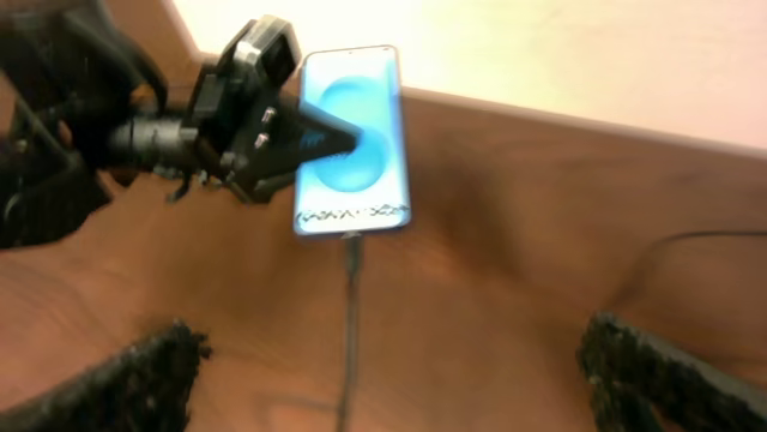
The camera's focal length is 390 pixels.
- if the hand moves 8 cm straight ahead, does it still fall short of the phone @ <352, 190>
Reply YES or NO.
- YES
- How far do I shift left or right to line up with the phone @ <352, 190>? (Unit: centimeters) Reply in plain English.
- 1.8 cm to the left, roughly.
